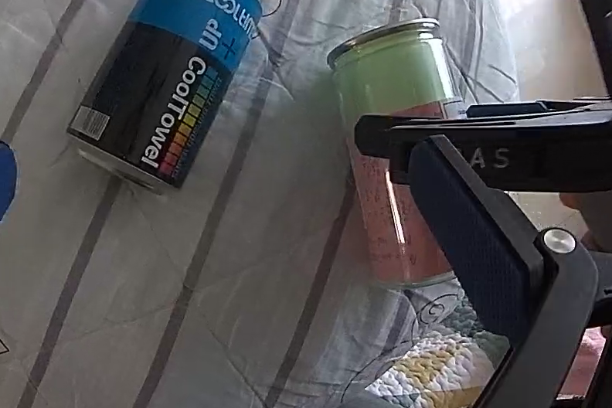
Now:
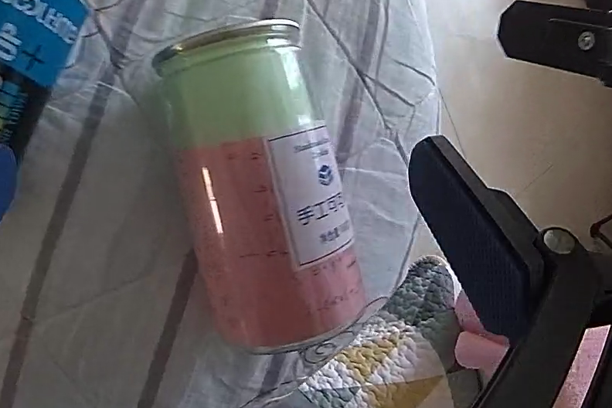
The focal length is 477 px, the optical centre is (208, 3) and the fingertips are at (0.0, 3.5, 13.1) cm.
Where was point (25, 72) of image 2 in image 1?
[223, 60]
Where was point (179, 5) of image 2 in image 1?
[324, 16]
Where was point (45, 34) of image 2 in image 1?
[238, 30]
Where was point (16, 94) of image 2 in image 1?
[215, 79]
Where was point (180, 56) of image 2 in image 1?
[354, 49]
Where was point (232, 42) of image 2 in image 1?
[395, 36]
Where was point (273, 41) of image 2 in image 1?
[424, 35]
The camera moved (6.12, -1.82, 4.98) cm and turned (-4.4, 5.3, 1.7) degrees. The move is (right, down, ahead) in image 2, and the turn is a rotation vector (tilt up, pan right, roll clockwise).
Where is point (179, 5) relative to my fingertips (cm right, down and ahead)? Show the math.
In image 1: (324, 16)
Lens distortion: small
With the camera's turn undone = (324, 16) rotated by (4.4, -5.3, -1.7) degrees = (278, -23)
Disparity in x = 278 − 179 = 99 px
Pixels from centre = 278 − 208 = 70 px
Depth = (focal length × move right − pixels from centre × move ahead) ÷ disparity = (477 × 6.12 − 70 × 4.98) ÷ 99 = (2919.24 − 348.6) ÷ 99 = 2570.64 ÷ 99 = 26.0 cm
Right of the camera = (x − centre x) × depth ÷ focal length = (179 − 208) × 26.0 ÷ 477 = -1.6 cm
Down from the camera = (y − centre y) × depth ÷ focal length = (5 − 3) × 26.0 ÷ 477 = 0.1 cm
From the fingertips = (right, down, depth) − fingertips = (-1.6, 0.1, 26.0) − (0.0, 3.5, 13.1) = (-1.6, -3.4, 12.9) cm
Would closing now pinch that exact spot? no
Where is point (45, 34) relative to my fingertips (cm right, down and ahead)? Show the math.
In image 1: (238, 30)
Lens distortion: small
With the camera's turn undone = (238, 30) rotated by (4.4, -5.3, -1.7) degrees = (194, -7)
Disparity in x = 194 − 45 = 149 px
Pixels from centre = 194 − 208 = -14 px
Depth = (focal length × move right − pixels from centre × move ahead) ÷ disparity = (477 × 6.12 − (-14) × 4.98) ÷ 149 = (2919.24 − (-69.72)) ÷ 149 = 2988.96 ÷ 149 = 20.1 cm
Right of the camera ≈ -7.2 cm
Down from the camera ≈ 1.4 cm
From the fingertips = (right, down, depth) − fingertips = (-7.2, 1.4, 20.1) − (0.0, 3.5, 13.1) = (-7.2, -2.1, 7.0) cm
Would closing now pinch that exact spot? no
